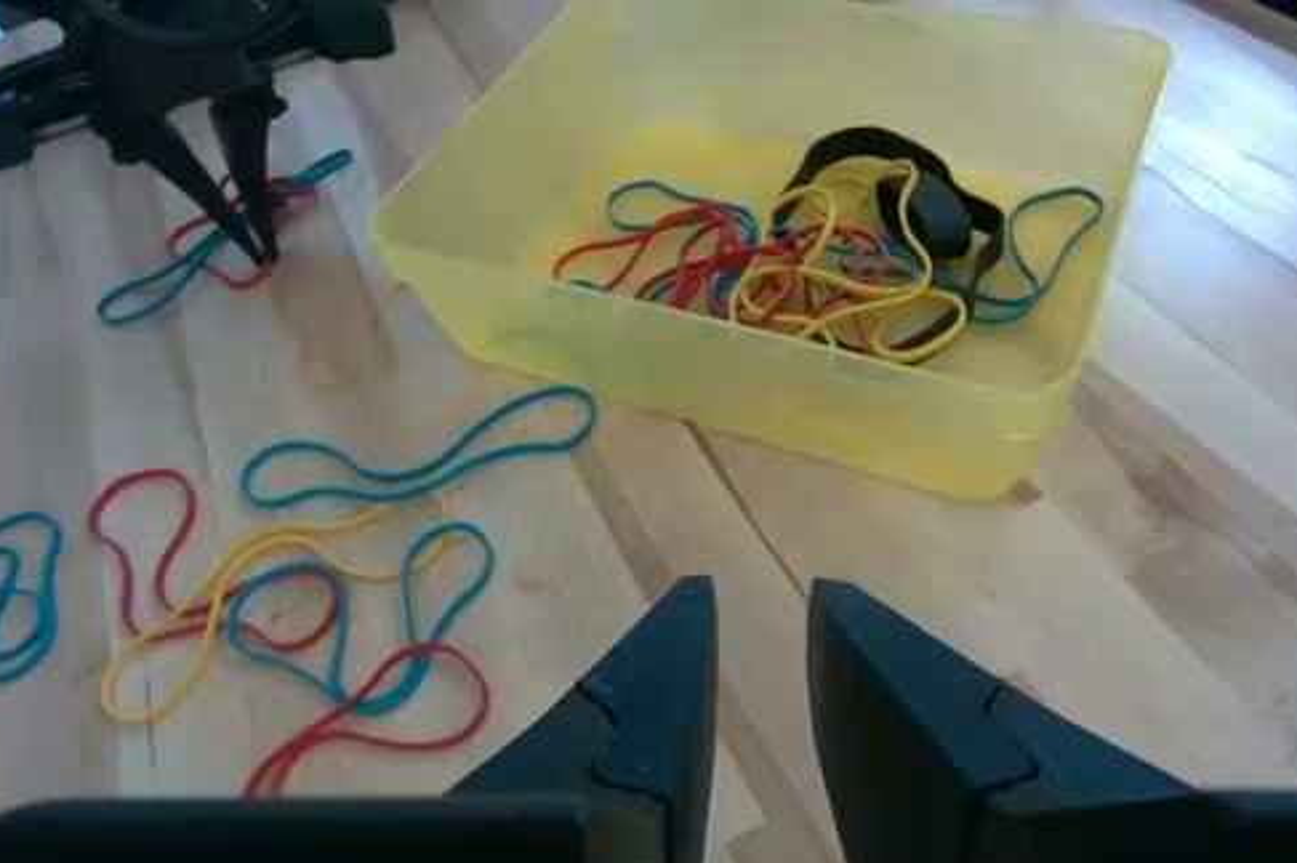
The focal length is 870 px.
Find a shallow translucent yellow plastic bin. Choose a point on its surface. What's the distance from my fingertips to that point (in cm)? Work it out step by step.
Where the fingertips would meet: at (778, 623), depth ≈ 10.9 cm
Shallow translucent yellow plastic bin: at (683, 91), depth ≈ 42.4 cm
Ahead = object depth - fingertip depth = 42.4 - 10.9 = 31.5 cm
Right of the fingertips ≈ -1.6 cm
Down from the fingertips ≈ -20.6 cm
Straight-line distance = sqrt(ahead^2 + right^2 + down^2) = sqrt(31.5^2 + (-1.6)^2 + (-20.6)^2) = 37.7 cm
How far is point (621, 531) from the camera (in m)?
0.304
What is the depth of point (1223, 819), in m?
0.037
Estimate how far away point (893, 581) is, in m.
0.278
